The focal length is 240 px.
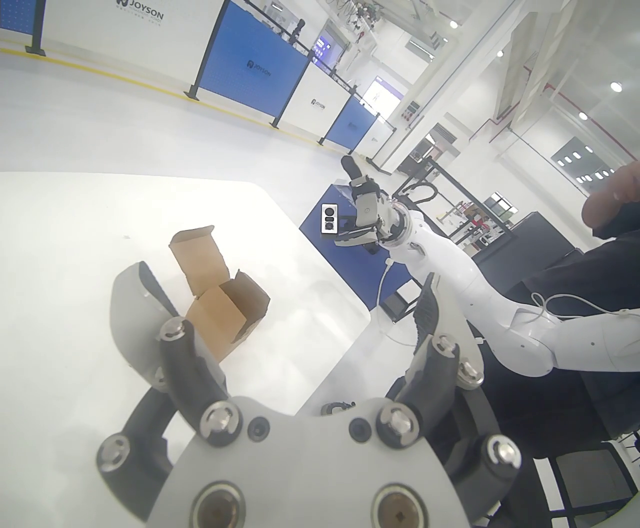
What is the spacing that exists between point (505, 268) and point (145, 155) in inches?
180.04

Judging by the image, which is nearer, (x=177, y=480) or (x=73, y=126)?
(x=177, y=480)

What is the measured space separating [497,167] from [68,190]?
7664 mm

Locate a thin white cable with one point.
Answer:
[565, 295]

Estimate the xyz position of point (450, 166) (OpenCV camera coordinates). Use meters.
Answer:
(3.686, -2.578, 6.165)

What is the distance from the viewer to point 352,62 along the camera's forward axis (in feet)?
17.661

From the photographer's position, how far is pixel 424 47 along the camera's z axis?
16.119ft

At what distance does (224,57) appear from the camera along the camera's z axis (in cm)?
267.3

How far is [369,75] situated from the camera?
5580mm

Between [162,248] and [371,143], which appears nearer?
[162,248]

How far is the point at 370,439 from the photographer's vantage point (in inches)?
2.19

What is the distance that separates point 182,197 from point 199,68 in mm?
3117

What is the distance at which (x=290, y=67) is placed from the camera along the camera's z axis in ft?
10.458

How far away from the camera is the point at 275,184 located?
2556mm

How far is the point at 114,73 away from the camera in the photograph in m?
2.177

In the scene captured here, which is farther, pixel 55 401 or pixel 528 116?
pixel 528 116

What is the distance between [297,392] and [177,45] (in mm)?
3482

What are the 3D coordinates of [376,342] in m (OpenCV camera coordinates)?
(0.480, 0.577, 1.747)
